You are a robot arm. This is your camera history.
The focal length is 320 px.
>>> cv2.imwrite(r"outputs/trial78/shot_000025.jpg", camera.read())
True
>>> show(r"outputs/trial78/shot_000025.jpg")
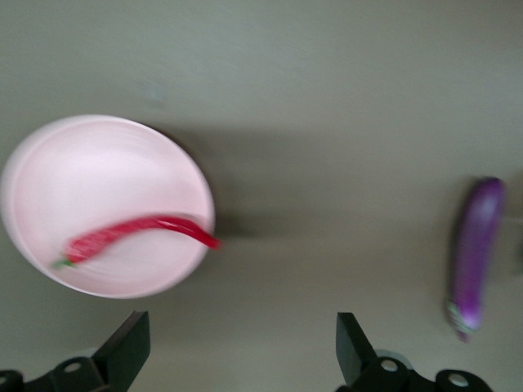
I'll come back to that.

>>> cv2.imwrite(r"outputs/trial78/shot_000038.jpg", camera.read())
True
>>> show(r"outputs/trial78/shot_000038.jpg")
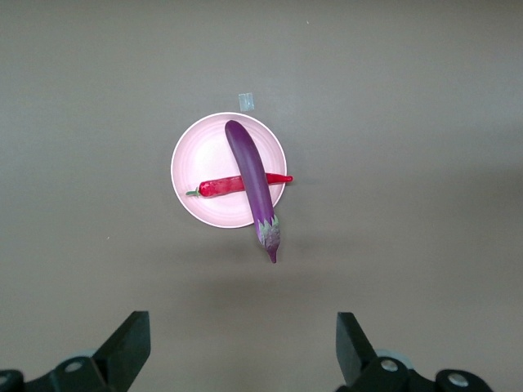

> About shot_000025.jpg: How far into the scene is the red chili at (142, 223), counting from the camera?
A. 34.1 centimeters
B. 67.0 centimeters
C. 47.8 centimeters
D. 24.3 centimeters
A
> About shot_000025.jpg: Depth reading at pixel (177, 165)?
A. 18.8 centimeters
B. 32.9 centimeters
B
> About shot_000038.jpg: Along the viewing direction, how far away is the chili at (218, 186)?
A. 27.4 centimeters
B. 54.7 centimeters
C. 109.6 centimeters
B
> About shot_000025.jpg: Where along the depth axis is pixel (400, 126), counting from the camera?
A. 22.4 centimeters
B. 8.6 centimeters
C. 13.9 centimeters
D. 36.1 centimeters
D
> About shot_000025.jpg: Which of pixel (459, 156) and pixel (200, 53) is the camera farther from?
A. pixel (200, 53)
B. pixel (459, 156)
B
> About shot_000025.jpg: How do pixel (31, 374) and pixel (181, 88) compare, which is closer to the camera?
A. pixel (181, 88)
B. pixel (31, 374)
A
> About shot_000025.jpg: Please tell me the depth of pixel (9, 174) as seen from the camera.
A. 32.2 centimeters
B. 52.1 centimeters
A
